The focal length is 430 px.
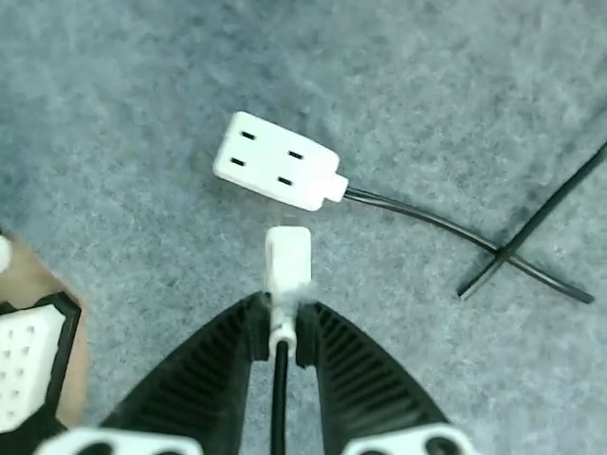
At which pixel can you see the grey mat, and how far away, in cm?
(455, 85), 19.5 cm

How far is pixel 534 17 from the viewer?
0.192m

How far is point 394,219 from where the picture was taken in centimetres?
20.1

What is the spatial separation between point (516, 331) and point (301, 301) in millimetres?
130

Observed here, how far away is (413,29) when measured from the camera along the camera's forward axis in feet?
0.632

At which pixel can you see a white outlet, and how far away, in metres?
[276, 174], 0.180 metres

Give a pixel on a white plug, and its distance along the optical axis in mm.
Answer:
(286, 254), 132 mm

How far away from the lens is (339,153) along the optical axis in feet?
0.651

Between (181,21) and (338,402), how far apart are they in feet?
0.584

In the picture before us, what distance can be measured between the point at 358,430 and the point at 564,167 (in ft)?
0.563

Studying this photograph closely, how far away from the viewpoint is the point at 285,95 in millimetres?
196

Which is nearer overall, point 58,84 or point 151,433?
point 151,433

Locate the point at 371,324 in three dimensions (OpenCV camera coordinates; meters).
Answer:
(0.028, 0.047, 0.206)

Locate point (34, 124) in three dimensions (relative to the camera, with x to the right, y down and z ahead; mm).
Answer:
(-129, -48, 199)

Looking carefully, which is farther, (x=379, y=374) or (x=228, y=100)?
(x=228, y=100)

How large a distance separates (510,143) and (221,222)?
0.455 ft

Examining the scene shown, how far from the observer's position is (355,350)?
105 millimetres

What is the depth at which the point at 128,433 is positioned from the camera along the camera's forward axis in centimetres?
7.5

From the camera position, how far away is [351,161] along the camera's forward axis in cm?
19.9

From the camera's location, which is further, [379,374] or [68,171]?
[68,171]
